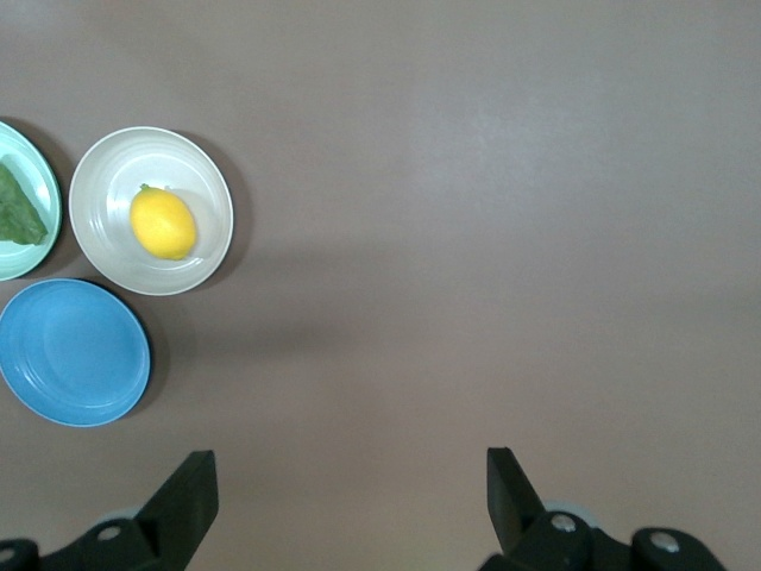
the lemon grip opening = 80 mm.
the lemon at (162,224) distance from the lettuce at (18,213) = 200 mm.
